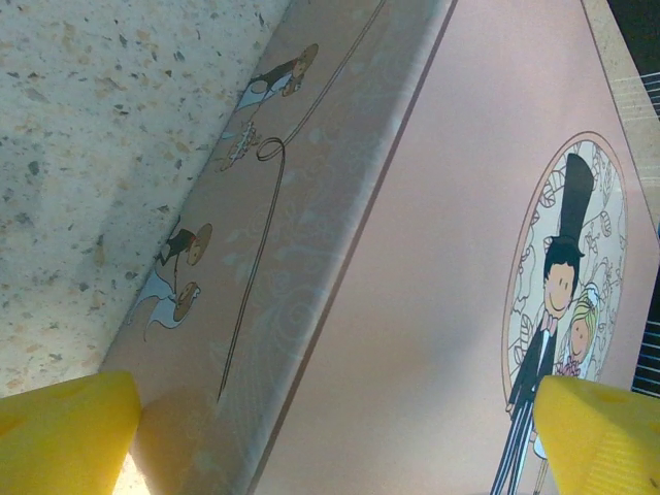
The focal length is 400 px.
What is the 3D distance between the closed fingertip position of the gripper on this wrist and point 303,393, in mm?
24

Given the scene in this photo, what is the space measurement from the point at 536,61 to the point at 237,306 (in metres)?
0.107

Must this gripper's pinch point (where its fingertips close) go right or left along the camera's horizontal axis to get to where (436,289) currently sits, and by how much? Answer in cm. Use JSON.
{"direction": "right", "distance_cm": 2.3}

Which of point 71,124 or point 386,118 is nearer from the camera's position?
point 386,118

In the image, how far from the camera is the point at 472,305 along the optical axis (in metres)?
0.103

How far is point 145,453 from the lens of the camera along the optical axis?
87mm

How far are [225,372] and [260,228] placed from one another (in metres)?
0.034

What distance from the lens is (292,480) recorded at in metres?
0.071

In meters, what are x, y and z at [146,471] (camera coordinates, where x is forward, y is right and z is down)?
(0.084, -0.039, 0.048)

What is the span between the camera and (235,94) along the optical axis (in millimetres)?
144

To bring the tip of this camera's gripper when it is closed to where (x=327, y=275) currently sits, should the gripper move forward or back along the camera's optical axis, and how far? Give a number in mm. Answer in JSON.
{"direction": "back", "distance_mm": 18}

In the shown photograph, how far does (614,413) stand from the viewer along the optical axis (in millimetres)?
70

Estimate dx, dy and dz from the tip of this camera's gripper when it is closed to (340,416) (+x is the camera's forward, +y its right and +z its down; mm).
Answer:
(-16, 1, -2)

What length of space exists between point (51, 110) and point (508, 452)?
16.6 centimetres

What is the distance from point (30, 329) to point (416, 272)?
10.7cm

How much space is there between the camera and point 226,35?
14.0cm

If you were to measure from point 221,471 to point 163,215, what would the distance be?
87mm

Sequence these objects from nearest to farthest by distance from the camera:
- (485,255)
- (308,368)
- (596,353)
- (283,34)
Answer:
1. (308,368)
2. (485,255)
3. (283,34)
4. (596,353)

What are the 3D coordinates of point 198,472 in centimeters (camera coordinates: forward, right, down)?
(7.4, -2.4, 4.2)

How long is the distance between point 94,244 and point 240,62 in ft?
0.263

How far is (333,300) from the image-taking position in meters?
0.075

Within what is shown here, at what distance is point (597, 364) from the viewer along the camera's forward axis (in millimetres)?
166

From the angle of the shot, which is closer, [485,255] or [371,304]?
[371,304]

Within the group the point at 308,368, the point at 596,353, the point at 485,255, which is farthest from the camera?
the point at 596,353

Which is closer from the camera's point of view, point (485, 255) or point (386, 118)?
point (386, 118)

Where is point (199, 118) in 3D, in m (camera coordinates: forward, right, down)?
(0.137, -0.045, -0.044)

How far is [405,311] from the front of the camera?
3.42 inches
